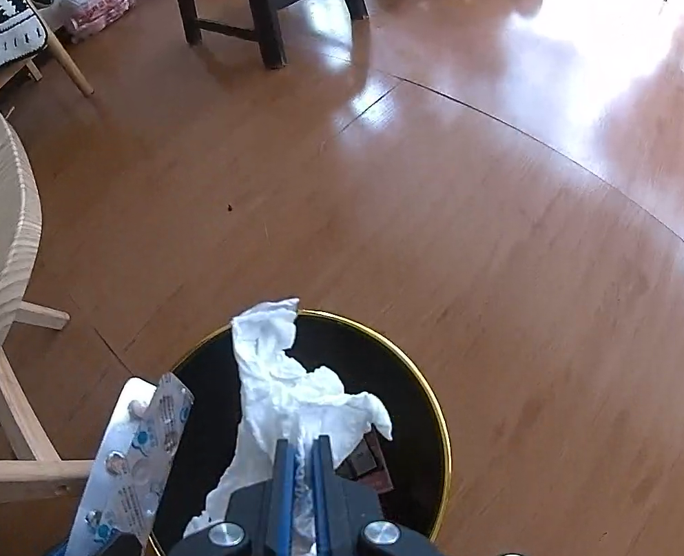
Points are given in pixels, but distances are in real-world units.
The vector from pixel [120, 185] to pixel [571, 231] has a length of 90.2 centimetres.
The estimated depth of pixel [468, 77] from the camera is 87.7 centimetres.
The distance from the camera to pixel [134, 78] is 108.6 centimetres.
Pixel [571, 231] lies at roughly 65.4 centimetres from the camera.
